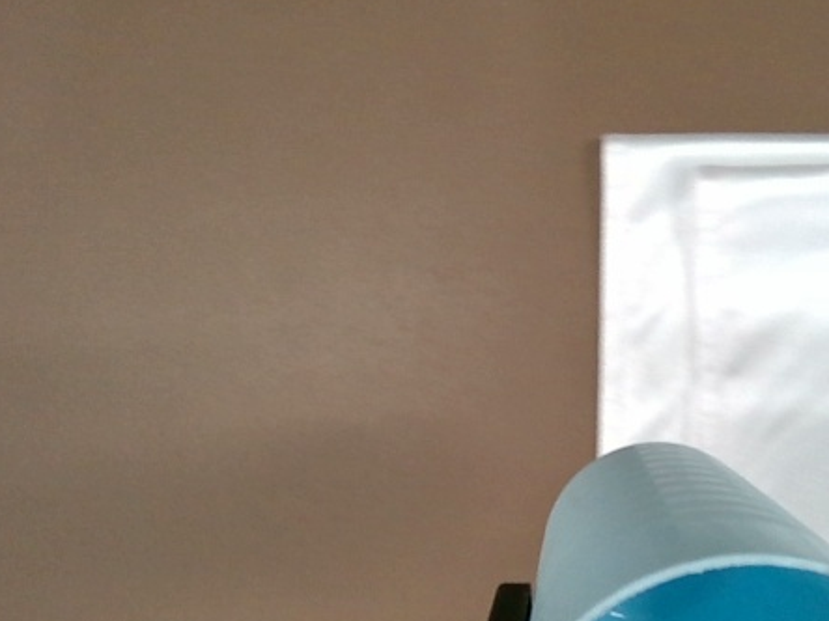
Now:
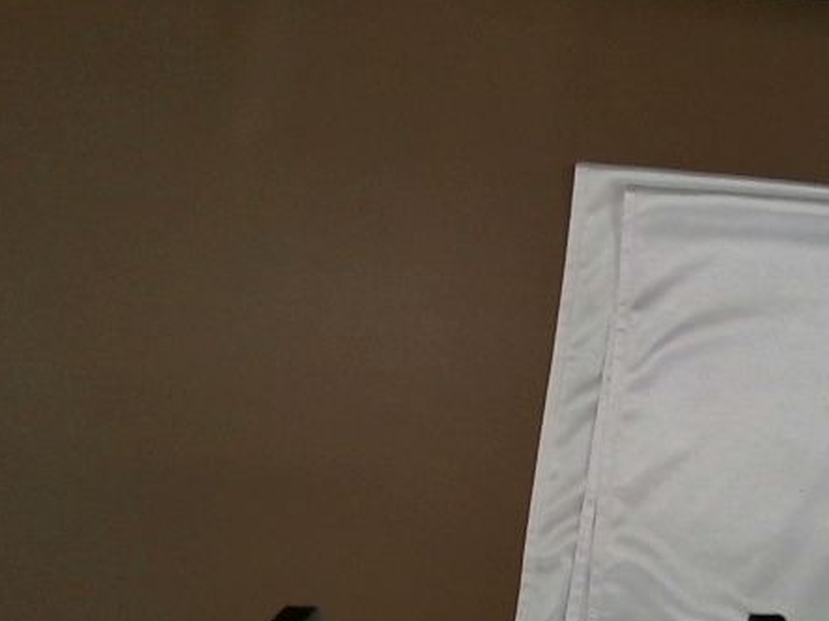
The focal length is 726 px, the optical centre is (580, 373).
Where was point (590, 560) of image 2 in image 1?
out of view
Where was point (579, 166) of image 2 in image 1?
[610, 141]
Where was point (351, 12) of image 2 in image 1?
out of view
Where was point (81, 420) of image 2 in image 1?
out of view
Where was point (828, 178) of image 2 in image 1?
out of view
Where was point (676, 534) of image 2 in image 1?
out of view
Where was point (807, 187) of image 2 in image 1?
out of view
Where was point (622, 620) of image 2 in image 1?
out of view
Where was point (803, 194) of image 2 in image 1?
out of view
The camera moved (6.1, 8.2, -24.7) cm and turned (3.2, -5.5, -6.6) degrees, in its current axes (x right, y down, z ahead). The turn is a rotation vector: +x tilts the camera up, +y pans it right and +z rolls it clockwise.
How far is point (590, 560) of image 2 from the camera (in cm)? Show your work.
Same point in image 1: out of view, so can't triangulate
Estimated depth: about 59.3 cm
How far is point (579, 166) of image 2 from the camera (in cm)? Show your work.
Same point in image 1: (610, 141)
Lens distortion: small
With the camera's turn undone = (610, 141) rotated by (-3.2, 5.5, 6.6) degrees = (703, 192)
Disparity in x = 703 - 579 = 124 px
Pixels from centre = 703 - 580 = 123 px
Depth = (focal length * move right - pixels from centre * move ahead) / disparity = (726 * 6.1 - 123 * (-24.7)) / 124 = (4428.6 - (-3038.1)) / 124 = 7466.7 / 124 = 60.2 cm
